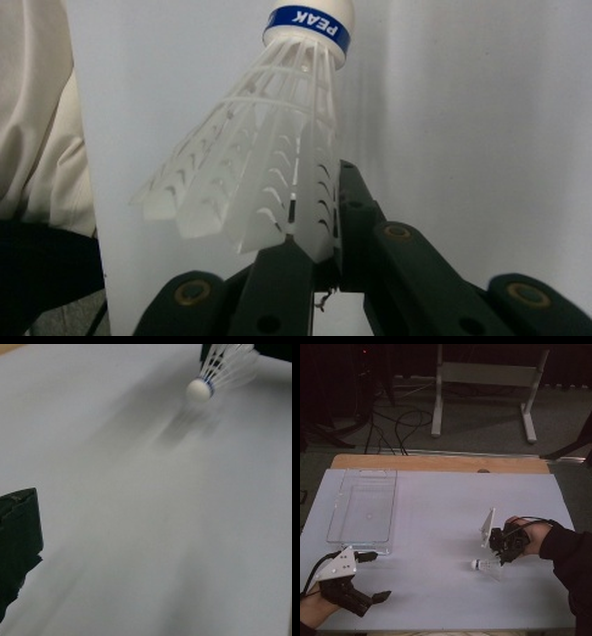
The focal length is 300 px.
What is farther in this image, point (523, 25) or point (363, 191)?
point (523, 25)

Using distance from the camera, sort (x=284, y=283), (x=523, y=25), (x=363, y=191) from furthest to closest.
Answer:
1. (x=523, y=25)
2. (x=363, y=191)
3. (x=284, y=283)

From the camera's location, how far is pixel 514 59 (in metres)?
0.14

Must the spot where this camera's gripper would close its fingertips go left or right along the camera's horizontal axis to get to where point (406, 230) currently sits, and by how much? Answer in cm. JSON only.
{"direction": "right", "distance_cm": 1.8}

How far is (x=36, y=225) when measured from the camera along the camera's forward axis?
0.26 meters

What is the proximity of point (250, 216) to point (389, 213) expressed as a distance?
10.7 cm

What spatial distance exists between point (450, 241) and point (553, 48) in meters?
0.10

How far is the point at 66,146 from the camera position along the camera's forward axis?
211 millimetres

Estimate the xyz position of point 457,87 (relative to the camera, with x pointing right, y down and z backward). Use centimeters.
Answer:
(7.6, -3.8, -14.2)

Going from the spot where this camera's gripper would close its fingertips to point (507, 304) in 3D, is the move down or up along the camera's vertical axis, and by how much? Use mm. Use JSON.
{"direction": "down", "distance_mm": 18}

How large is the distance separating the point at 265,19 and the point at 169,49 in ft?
0.17

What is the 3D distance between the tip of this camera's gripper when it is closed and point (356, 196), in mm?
30

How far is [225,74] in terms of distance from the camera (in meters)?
0.16

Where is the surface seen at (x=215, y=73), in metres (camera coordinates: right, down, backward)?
(-0.041, -0.049, -0.157)

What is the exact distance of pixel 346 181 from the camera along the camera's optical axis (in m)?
0.09

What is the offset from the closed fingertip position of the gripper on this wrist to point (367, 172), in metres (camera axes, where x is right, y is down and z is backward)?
(0.028, -0.004, -0.042)

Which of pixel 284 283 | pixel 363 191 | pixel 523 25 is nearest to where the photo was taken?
pixel 284 283

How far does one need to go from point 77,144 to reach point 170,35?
0.12 m

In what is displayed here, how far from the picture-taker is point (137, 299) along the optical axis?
0.19m

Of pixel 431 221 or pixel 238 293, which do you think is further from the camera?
pixel 431 221

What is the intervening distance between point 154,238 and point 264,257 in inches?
5.42

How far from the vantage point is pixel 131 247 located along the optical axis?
182 millimetres

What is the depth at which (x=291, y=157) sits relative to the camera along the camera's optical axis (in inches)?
2.65

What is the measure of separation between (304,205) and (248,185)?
0.01 meters

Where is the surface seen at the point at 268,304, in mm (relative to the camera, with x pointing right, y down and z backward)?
(-5, 24, -53)

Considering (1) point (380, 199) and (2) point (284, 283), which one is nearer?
(2) point (284, 283)

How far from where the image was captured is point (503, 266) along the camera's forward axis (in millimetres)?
153
